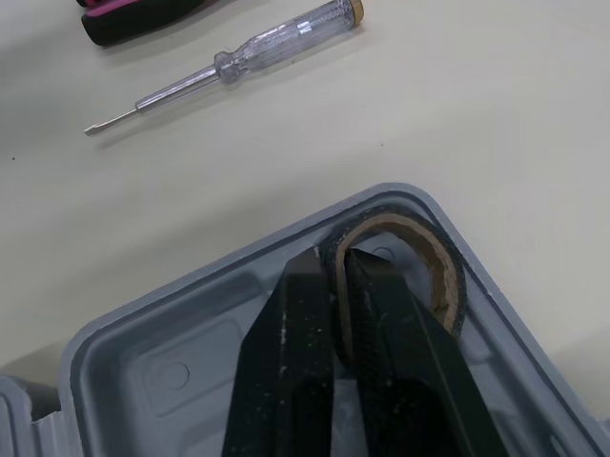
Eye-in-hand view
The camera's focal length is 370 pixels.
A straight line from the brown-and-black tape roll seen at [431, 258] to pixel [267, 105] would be 3.9 inches long.
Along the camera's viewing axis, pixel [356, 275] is 3.2 inches out.
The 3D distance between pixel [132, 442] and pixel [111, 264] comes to 2.4 inches.
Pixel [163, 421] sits 4.2 inches from the camera.
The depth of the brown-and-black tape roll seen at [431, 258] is 3.9 inches.
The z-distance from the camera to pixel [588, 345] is 4.4 inches.
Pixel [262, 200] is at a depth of 5.5 inches.
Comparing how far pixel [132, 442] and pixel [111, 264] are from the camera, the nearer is pixel [132, 442].
